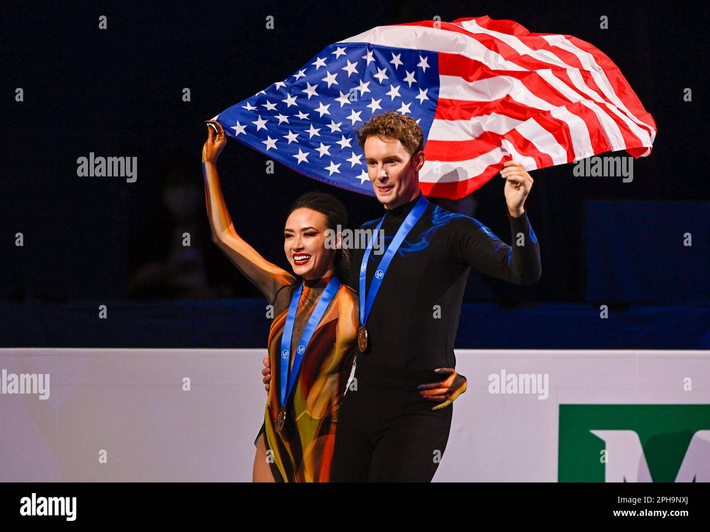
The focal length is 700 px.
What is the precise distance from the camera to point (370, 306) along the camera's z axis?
142 inches

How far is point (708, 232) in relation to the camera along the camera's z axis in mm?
4139

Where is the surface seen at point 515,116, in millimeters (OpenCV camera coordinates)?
(851, -793, 3733)

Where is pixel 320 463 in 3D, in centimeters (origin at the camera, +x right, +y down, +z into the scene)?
(-18, 104, 370)

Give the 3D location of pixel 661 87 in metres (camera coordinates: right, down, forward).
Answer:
(1.81, -1.06, 4.15)

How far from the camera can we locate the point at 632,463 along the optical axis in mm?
4053

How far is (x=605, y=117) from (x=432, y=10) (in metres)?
1.19

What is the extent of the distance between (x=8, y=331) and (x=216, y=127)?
5.40ft

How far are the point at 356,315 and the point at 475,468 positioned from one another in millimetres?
1152

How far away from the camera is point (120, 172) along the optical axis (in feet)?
13.2

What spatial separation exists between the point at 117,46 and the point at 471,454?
308cm

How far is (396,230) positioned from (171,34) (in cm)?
177

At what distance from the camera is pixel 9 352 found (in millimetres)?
3925

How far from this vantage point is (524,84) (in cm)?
374

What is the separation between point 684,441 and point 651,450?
0.21m

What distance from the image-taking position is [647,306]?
4.10 meters

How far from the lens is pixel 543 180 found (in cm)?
411

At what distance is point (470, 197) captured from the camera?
4.02m
